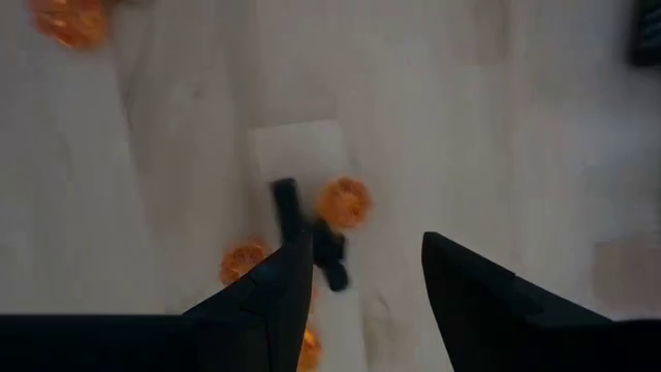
From the wrist camera, does the orange pumpkin at (69, 20) show up left or right of the gripper?
Left.
How much approach distance remains between the fingertips and the orange pumpkin at (69, 20)? [cm]
4.8 centimeters.
